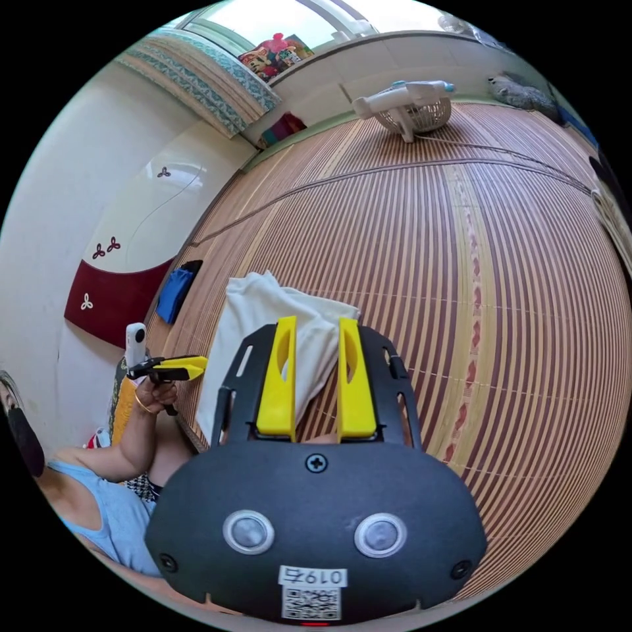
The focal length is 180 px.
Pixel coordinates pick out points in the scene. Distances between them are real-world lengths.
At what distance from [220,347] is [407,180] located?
467mm

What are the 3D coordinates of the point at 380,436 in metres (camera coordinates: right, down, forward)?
(0.024, 0.041, 0.057)

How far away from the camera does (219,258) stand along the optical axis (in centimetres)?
56.3

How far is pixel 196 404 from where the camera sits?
36.1 cm

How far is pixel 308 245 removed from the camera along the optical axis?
0.318 metres

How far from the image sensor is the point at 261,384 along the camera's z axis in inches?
2.90

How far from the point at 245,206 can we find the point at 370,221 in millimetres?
639

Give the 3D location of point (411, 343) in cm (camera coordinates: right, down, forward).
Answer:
(9.9, 2.3, 17.3)

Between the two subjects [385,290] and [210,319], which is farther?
[210,319]

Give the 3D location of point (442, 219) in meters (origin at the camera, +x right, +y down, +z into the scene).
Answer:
(0.172, -0.138, 0.192)

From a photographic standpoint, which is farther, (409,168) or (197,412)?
(197,412)

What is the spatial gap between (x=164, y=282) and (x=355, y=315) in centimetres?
116.8

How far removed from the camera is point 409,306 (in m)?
0.188

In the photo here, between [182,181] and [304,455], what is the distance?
1.511 metres

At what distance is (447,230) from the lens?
0.603ft

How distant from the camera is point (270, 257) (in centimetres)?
36.9

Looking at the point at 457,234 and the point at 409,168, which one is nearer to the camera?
the point at 457,234

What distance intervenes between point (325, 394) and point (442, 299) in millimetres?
169

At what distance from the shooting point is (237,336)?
1.007ft

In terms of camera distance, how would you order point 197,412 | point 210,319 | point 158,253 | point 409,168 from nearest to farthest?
point 409,168 < point 197,412 < point 210,319 < point 158,253

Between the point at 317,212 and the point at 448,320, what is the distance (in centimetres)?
32.2

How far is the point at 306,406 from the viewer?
20.3 centimetres

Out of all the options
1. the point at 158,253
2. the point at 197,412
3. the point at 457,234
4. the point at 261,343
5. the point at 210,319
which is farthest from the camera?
the point at 158,253
